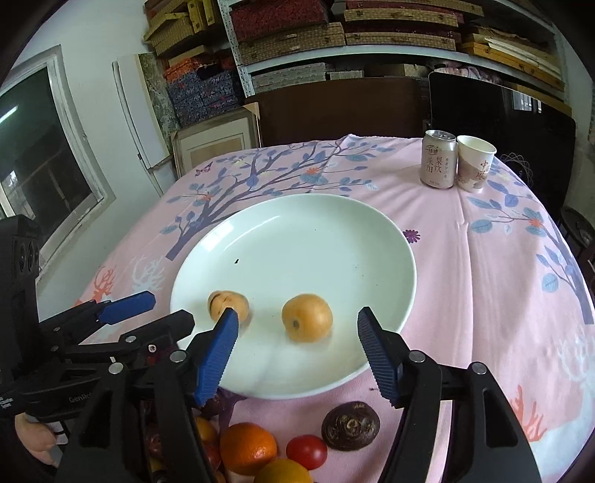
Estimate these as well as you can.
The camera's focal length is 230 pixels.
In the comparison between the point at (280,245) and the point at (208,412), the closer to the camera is the point at (208,412).
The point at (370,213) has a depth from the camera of 10.3 inches.
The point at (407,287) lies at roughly 7.1 inches from the camera.
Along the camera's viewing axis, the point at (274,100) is 39.0 inches out.
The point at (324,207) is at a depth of 11.8 inches.
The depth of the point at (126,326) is 9.7 inches.
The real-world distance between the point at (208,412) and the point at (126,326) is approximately 7.8 inches.
